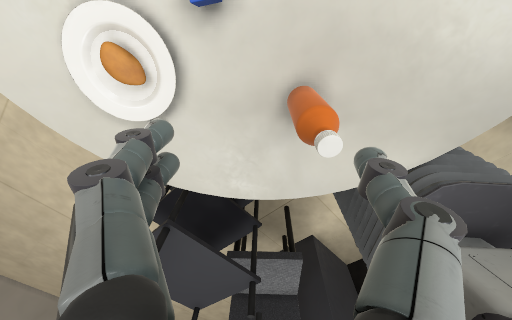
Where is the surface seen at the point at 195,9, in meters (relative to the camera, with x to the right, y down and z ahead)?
(-0.109, -0.272, 0.361)

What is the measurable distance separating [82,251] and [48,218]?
8.480 ft

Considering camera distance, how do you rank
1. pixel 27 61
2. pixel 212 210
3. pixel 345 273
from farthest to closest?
pixel 345 273 > pixel 212 210 > pixel 27 61

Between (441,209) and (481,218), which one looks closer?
(441,209)

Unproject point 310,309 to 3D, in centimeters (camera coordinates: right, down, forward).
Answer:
(37.4, 102.6, 136.7)

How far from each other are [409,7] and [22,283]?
13.576 feet

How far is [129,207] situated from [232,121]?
1.388 ft

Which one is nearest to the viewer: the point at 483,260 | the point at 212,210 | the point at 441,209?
the point at 441,209

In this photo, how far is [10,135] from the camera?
1.37 meters

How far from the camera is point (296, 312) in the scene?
1.30 metres

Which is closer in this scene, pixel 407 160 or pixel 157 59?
pixel 157 59

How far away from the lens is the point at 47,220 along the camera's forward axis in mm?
1812

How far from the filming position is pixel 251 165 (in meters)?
0.53

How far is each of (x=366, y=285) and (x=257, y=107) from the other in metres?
0.42

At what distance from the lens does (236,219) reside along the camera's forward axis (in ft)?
3.56

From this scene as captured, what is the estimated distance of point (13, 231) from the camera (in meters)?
1.91

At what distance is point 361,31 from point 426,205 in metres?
0.41

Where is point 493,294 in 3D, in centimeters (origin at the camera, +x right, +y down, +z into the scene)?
(37.0, 20.9, 31.0)

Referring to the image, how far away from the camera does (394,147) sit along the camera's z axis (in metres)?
0.49

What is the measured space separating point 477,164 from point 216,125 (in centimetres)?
70.4

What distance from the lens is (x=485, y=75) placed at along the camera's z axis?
0.40 metres

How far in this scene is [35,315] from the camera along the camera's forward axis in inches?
92.96
